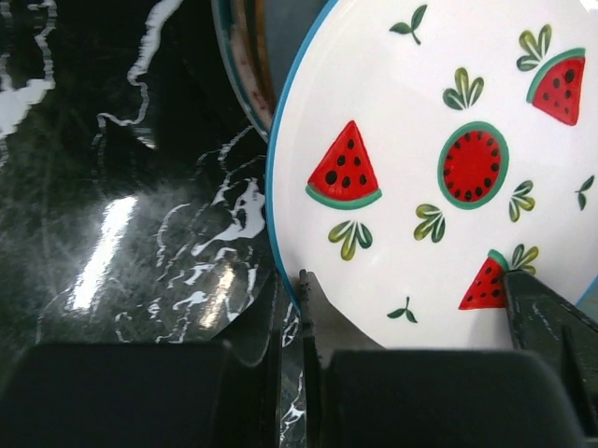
Could you check which is nearer to the camera, the spot at pixel column 90, row 56 or the spot at pixel column 149, row 206?

spot at pixel column 90, row 56

In the actual world, the spot at pixel column 149, row 206 is how far from the spot at pixel column 428, row 145? I need it in millimetres. Number only.

143

Work out how far the spot at pixel column 75, row 51 is from the camera's viewpoint. I need it in millimetres. Number only.

151

Checking: how far is the spot at pixel column 33, row 150 from my camera right now? I need it in millimetres. Number only.

156

Let me know the depth of the spot at pixel column 428, row 145. I need it in millimetres. Number only.

158

